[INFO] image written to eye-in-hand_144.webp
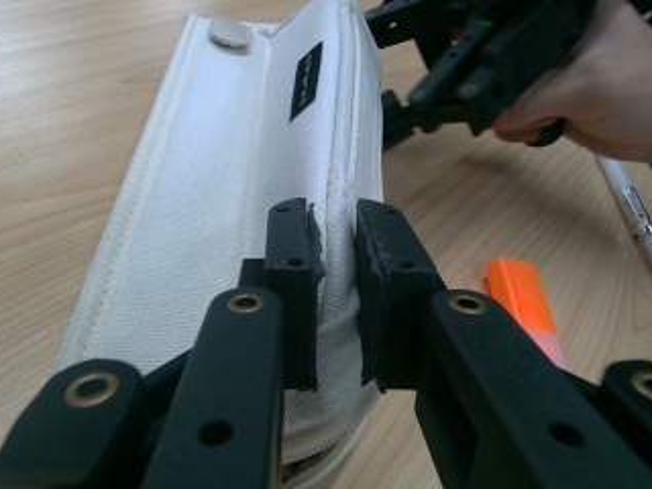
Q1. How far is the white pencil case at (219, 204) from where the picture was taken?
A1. 18.2 cm

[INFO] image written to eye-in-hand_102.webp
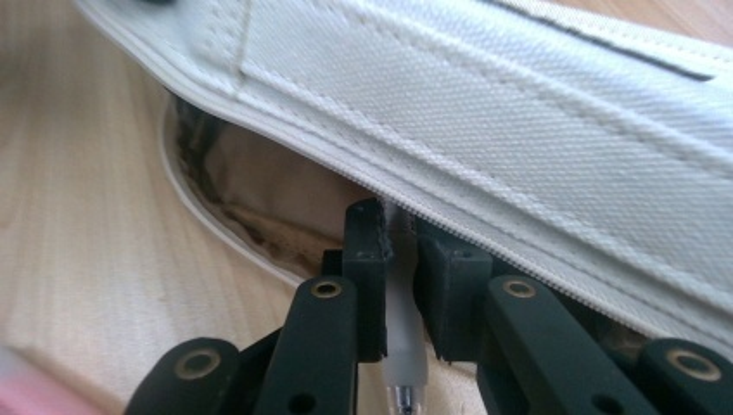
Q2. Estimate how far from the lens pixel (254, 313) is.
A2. 12.6 cm

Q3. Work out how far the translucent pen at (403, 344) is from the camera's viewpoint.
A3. 8.8 cm

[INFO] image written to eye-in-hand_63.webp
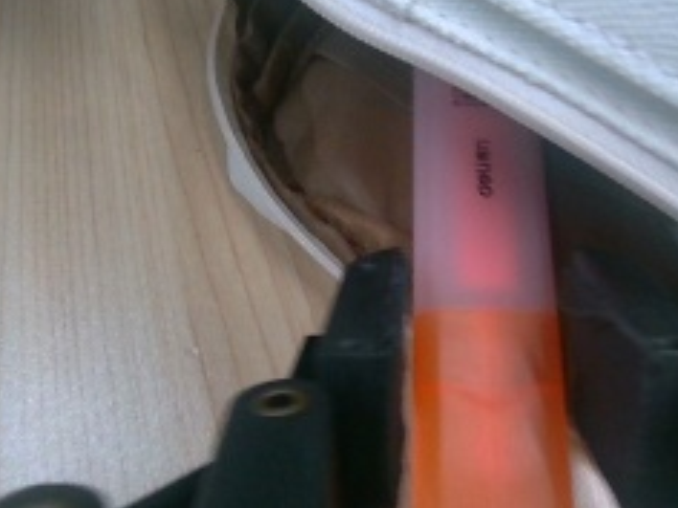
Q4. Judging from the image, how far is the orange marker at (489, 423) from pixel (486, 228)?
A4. 2.9 cm

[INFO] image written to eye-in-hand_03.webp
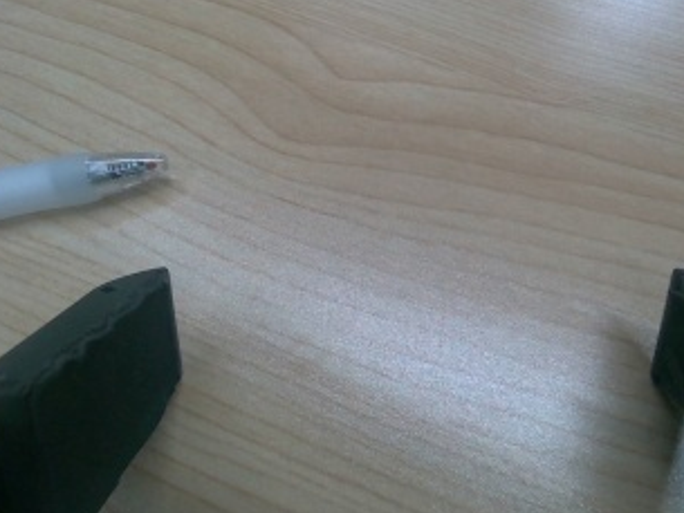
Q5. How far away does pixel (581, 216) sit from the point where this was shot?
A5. 11.0 cm

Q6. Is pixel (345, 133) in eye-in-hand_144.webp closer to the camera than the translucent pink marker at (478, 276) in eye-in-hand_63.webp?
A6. No

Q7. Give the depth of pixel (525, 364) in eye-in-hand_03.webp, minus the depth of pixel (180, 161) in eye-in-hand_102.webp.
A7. -4.0 cm

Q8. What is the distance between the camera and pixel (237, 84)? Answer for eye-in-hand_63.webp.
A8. 13.9 cm

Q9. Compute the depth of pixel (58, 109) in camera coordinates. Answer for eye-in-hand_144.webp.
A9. 21.5 cm

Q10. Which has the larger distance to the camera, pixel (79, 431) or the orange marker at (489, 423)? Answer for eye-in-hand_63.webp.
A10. Pixel (79, 431)

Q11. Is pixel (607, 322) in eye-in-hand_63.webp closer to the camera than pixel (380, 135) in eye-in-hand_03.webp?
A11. Yes

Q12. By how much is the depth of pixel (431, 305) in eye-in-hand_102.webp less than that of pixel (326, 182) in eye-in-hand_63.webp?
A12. 5.4 cm

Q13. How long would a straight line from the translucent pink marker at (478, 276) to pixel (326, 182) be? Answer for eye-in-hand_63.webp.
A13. 5.5 cm

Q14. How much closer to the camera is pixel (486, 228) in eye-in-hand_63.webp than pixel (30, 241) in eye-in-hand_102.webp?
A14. 4.7 cm

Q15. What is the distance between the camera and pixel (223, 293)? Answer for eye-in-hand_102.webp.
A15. 12.9 cm

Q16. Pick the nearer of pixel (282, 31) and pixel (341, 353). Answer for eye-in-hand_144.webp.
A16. Pixel (341, 353)

